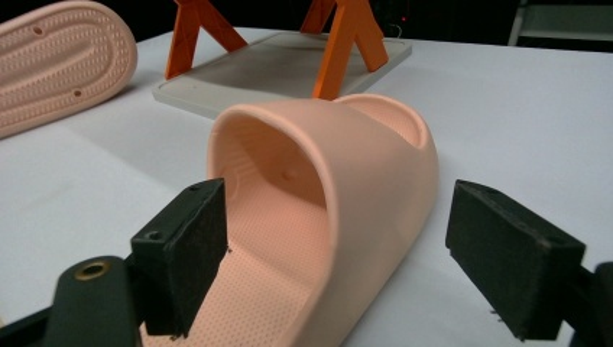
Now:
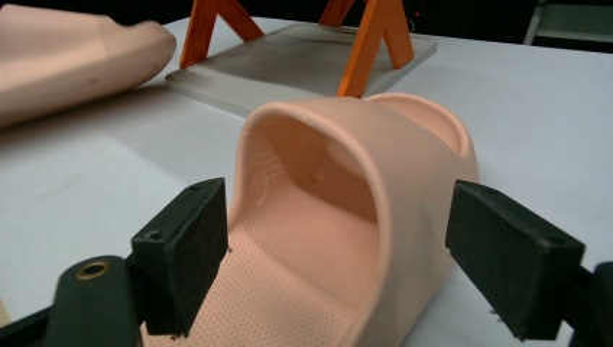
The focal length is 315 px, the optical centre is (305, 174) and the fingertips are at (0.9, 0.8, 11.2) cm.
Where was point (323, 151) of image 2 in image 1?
[294, 149]
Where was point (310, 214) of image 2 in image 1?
[282, 209]
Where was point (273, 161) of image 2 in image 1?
[244, 160]
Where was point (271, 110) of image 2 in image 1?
[235, 112]
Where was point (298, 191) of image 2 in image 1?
[270, 188]
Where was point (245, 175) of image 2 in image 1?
[215, 174]
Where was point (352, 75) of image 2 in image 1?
[324, 79]
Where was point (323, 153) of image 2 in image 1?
[294, 152]
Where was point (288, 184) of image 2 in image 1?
[260, 181]
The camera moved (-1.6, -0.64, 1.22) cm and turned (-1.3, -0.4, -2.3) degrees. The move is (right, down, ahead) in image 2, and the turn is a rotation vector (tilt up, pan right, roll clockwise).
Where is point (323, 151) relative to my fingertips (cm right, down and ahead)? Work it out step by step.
Same point in image 1: (294, 149)
Lens distortion: small
Without the rotation = (294, 149) rotated by (1.3, 0.4, 2.3) degrees = (297, 141)
Parallax in x = 297 - 323 = -26 px
Pixels from centre = 297 - 305 = -8 px
Depth = (focal length * move right - pixels from centre * move ahead) / parallax = (315 * (-1.6) - (-8) * 1.22) / (-26) = (-504 - (-9.76)) / (-26) = -494.24 / (-26) = 19.0 cm
Right of the camera = (x - centre x) * depth / focal length = (323 - 305) * 19.0 / 315 = 1.1 cm
Down from the camera = (y - centre y) * depth / focal length = (151 - 174) * 19.0 / 315 = -1.4 cm
From the fingertips = (right, down, depth) - fingertips = (1.1, -1.4, 19.0) - (0.9, 0.8, 11.2) = (0.2, -2.2, 7.8) cm
Between the fingers? no
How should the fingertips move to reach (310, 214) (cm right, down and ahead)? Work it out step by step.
Same point in image 1: (282, 209)
Lens distortion: small
Without the rotation = (282, 209) rotated by (1.3, 0.4, 2.3) degrees = (283, 201)
Parallax in x = 283 - 310 = -27 px
Pixels from centre = 283 - 305 = -22 px
Depth = (focal length * move right - pixels from centre * move ahead) / parallax = (315 * (-1.6) - (-22) * 1.22) / (-27) = (-504 - (-26.84)) / (-27) = -477.16 / (-27) = 17.7 cm
Right of the camera = (x - centre x) * depth / focal length = (310 - 305) * 17.7 / 315 = 0.3 cm
Down from the camera = (y - centre y) * depth / focal length = (214 - 174) * 17.7 / 315 = 2.2 cm
From the fingertips = (right, down, depth) - fingertips = (0.3, 2.2, 17.7) - (0.9, 0.8, 11.2) = (-0.6, 1.4, 6.5) cm
Between the fingers? no
